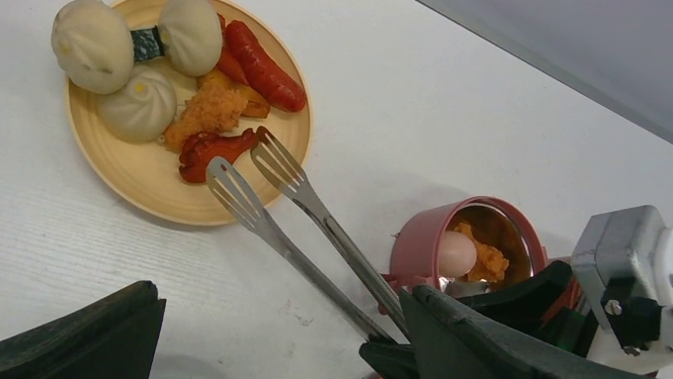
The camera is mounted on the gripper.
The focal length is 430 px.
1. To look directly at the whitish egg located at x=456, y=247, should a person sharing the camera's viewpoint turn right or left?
Right.
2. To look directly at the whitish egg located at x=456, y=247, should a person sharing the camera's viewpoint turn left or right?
Right.
